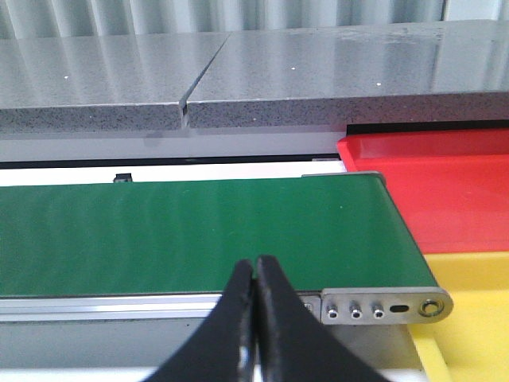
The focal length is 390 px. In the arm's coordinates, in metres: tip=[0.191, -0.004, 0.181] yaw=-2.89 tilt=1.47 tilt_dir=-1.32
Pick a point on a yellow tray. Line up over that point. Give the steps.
Yellow tray: pixel (473, 319)
Spot straight below the gripper: below the image
Error right in the image ≈ 0.163 m
Error up in the image ≈ 0.139 m
Image right, in the arm's axes = (cos(yaw), sin(yaw)) = (cos(-2.89), sin(-2.89)) = (-0.969, -0.249)
Image up, in the arm's axes = (-sin(yaw), cos(yaw)) = (0.249, -0.969)
Move = error right × image right + error up × image up = 0.163 × (-0.969, -0.249) + 0.139 × (0.249, -0.969) = (-0.123, -0.175) m
New position = tip + move = (0.191, -0.004) + (-0.123, -0.175) = (0.068, -0.179) m
Distance to move = √((-0.123)² + (-0.175)²) = 0.214 m
Lined up before moving (within 0.02 m)? 0.214 ≥ 0.02, so no
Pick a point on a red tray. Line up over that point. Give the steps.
Red tray: pixel (445, 187)
Spot straight below the gripper: below the image
Error right in the image ≈ 0.225 m
Error up in the image ≈ 0.339 m
Image right, in the arm's axes = (cos(yaw), sin(yaw)) = (cos(-2.89), sin(-2.89)) = (-0.969, -0.249)
Image up, in the arm's axes = (-sin(yaw), cos(yaw)) = (0.249, -0.969)
Move = error right × image right + error up × image up = 0.225 × (-0.969, -0.249) + 0.339 × (0.249, -0.969) = (-0.134, -0.385) m
New position = tip + move = (0.191, -0.004) + (-0.134, -0.385) = (0.057, -0.389) m
Distance to move = √((-0.134)² + (-0.385)²) = 0.408 m
Lined up before moving (within 0.02 m)? 0.408 ≥ 0.02, so no
